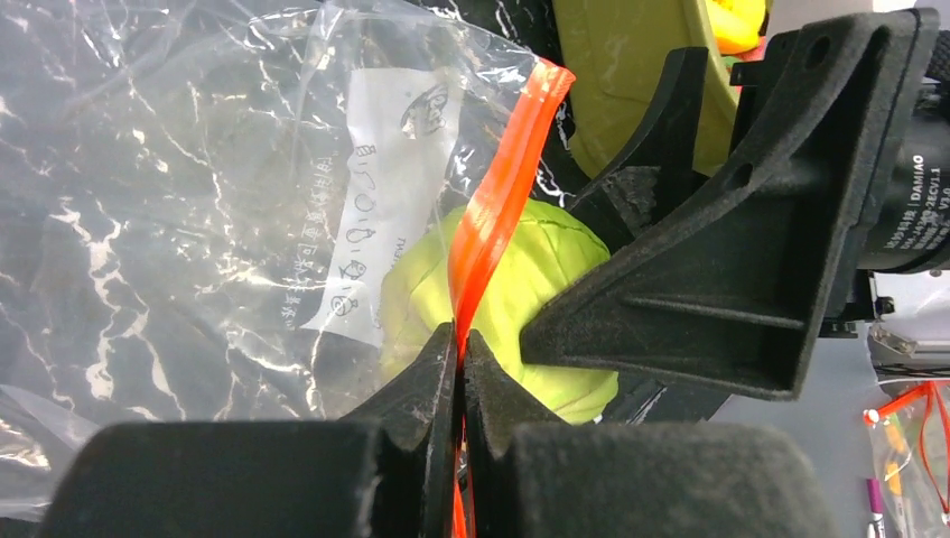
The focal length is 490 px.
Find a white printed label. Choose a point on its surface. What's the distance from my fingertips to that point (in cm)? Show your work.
Where the fingertips would meet: pixel (459, 335), depth ≈ 14.9 cm
White printed label: pixel (385, 191), depth ≈ 36.4 cm
Forward = object depth - fingertip depth = 36.4 - 14.9 = 21.5 cm
Right of the fingertips ≈ -5.8 cm
Down from the fingertips ≈ -8.1 cm
Total distance = √(forward² + right² + down²) = √(21.5² + (-5.8)² + (-8.1)²) = 23.7 cm
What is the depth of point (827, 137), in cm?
12.1
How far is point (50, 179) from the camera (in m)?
0.270
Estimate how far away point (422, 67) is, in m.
0.387
